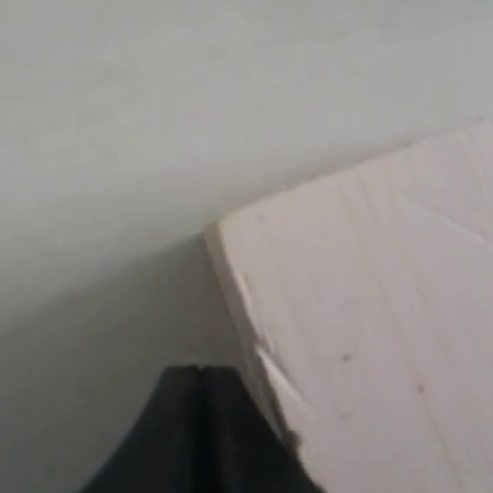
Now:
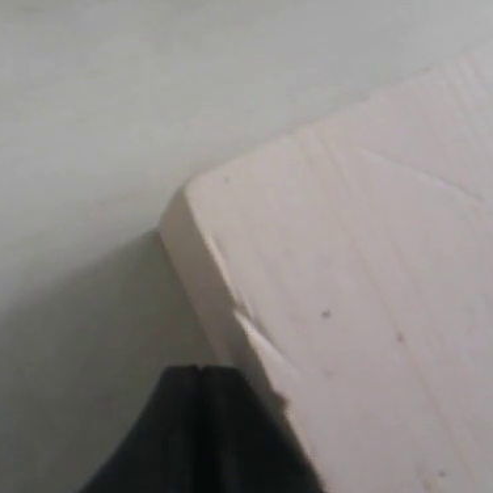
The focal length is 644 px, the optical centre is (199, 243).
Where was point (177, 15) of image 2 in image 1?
out of view
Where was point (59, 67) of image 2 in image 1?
[279, 35]
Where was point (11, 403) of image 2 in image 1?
[202, 351]
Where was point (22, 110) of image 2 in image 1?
[240, 75]
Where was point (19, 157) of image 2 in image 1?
[231, 120]
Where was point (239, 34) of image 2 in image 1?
[460, 15]
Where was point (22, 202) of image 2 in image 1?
[231, 163]
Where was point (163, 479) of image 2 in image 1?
on the gripper
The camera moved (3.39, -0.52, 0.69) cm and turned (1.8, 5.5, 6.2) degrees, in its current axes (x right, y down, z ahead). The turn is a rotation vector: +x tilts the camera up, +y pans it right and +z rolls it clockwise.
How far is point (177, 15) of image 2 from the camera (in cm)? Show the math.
In image 1: out of view, so can't triangulate
Depth by eye ≈ 16.7 cm
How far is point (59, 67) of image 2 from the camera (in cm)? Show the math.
In image 1: (279, 35)
Lens distortion: small
Without the rotation = (279, 35) rotated by (-1.8, -5.5, -6.2) degrees = (195, 54)
Disparity in x = 195 − 59 = 136 px
Pixels from centre = 195 − 199 = -4 px
Depth = (focal length × move right − pixels from centre × move ahead) ÷ disparity = (644 × 3.39 − (-4) × 0.69) ÷ 136 = (2183.16 − (-2.76)) ÷ 136 = 2185.92 ÷ 136 = 16.1 cm
